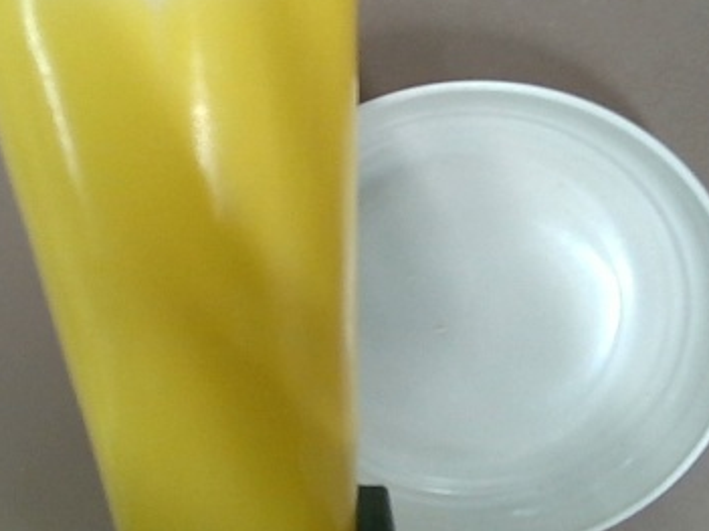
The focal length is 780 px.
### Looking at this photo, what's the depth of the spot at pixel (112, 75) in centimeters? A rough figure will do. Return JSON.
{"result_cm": 7}

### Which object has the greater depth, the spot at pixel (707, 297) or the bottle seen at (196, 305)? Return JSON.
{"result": "spot at pixel (707, 297)"}

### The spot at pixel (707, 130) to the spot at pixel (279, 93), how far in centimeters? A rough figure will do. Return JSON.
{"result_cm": 25}

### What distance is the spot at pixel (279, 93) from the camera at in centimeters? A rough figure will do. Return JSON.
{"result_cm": 7}

